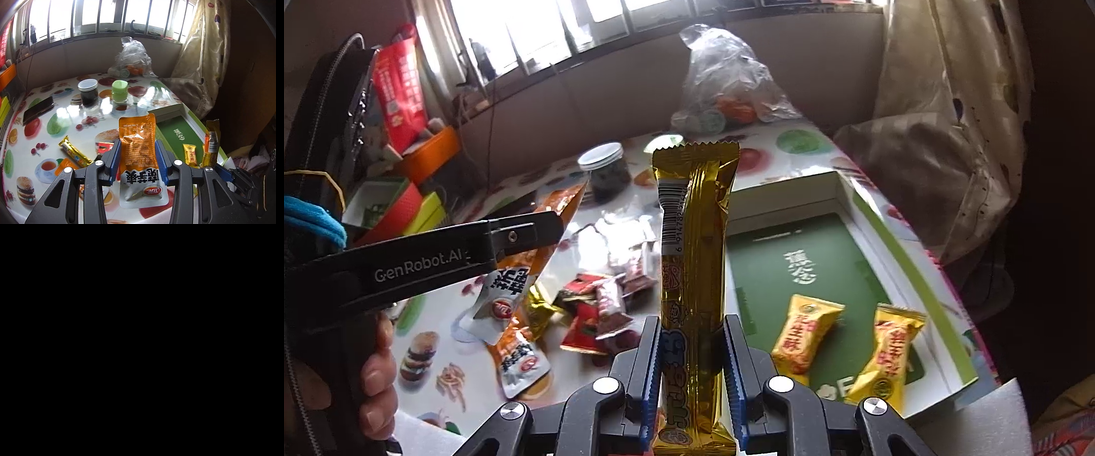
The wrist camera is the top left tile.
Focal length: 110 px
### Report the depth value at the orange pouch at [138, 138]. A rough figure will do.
About 13 cm.

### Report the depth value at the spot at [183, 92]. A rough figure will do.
About 62 cm.

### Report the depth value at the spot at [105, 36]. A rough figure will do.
About 42 cm.

